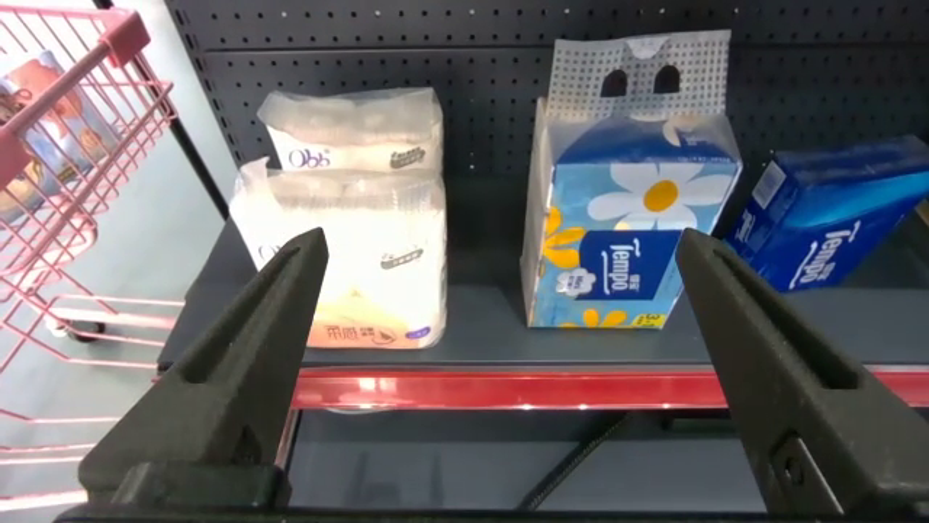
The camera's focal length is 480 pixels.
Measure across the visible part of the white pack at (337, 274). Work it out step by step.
Actual size ≈ 16.3 cm
Edge pixels: (336, 347), (340, 171)
Size in the image = √((340 - 336)² + (347 - 171)²) = 176 px
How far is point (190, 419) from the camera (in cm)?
7.1
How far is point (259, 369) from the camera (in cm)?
8.6
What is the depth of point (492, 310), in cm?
49.4
